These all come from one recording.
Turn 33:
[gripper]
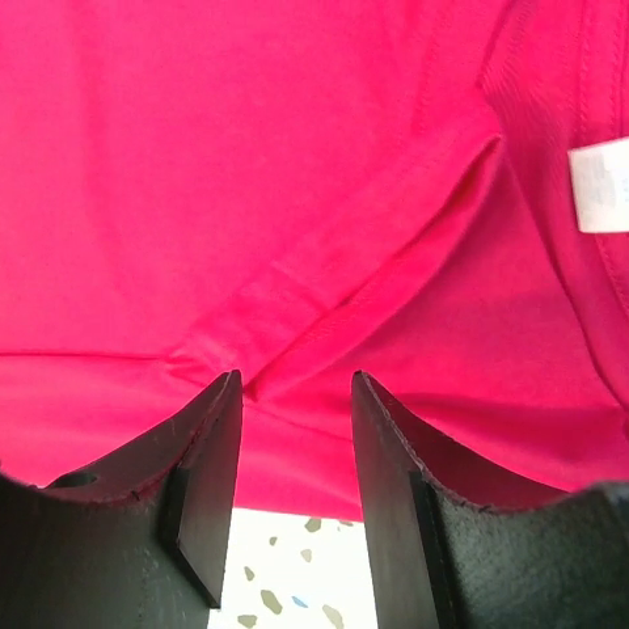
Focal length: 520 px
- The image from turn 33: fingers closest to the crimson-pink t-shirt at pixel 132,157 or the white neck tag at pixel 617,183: The white neck tag.
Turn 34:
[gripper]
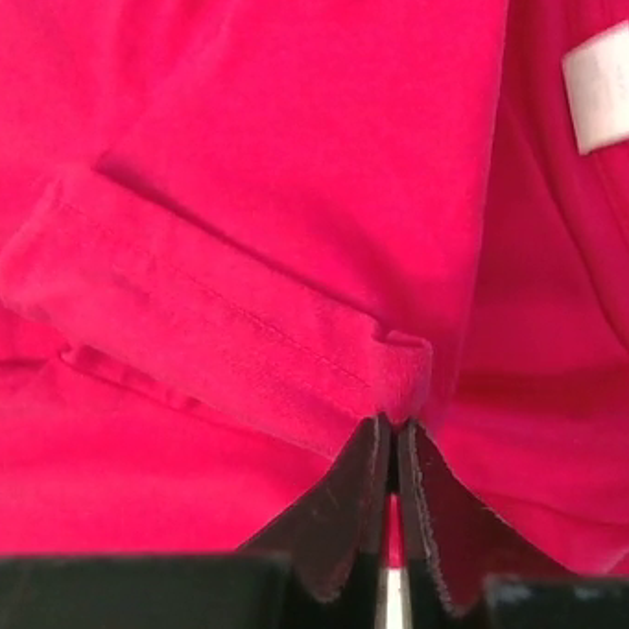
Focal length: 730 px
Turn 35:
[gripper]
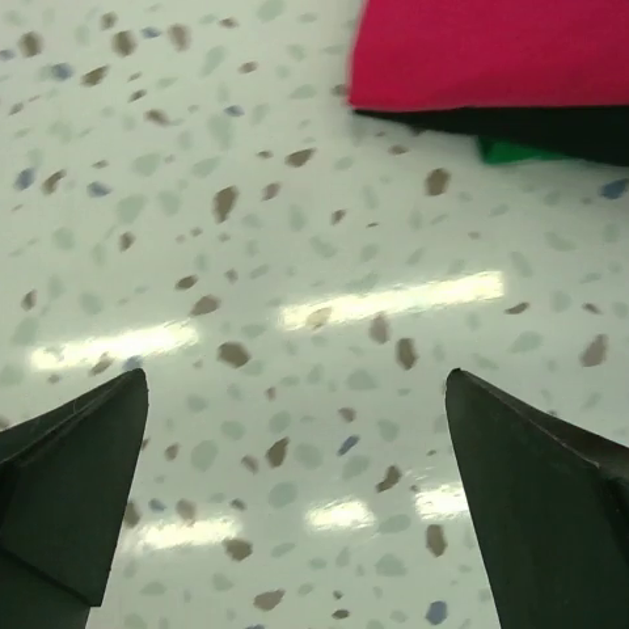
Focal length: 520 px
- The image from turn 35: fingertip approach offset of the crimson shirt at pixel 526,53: 19 cm.
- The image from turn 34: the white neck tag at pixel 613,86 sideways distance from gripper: Right: 6 cm.
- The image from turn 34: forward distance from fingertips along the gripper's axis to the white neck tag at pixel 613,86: 9 cm.
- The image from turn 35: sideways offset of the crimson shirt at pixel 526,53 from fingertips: Right: 12 cm.
